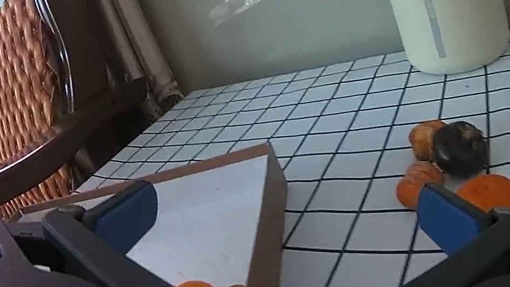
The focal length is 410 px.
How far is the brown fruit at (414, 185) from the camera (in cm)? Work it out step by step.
Real span ≈ 3.3 cm
Endpoints: (399, 201), (434, 166)
Span in the image = √((434 − 399)² + (201 − 166)²) = 49 px
Depth = focal length × real span / span in the image = 410 × 3.3 / 49 = 27.6 cm
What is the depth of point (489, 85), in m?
0.374
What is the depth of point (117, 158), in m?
0.564
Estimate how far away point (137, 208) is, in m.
0.110
